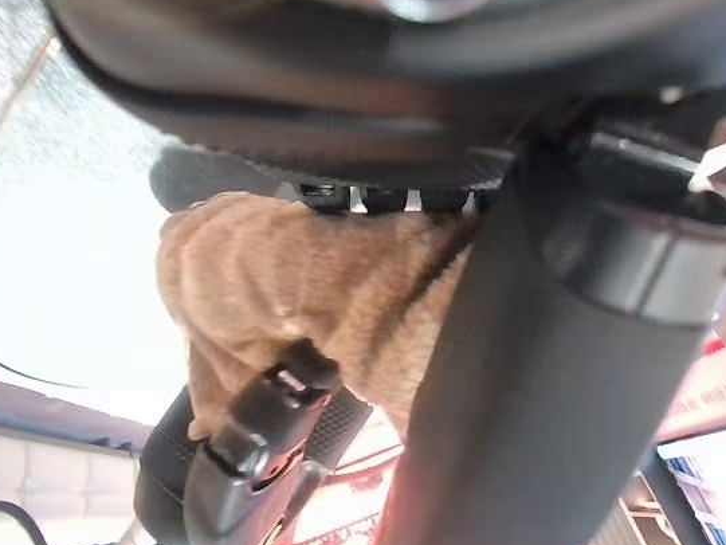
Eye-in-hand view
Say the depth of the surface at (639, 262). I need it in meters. 0.046 m
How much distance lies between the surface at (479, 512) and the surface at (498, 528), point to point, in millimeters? 4 mm
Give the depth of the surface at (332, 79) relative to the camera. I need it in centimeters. 4.8 cm
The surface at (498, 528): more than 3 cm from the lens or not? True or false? true
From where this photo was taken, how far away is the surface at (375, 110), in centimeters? 5.1 cm
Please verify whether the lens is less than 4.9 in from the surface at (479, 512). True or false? true
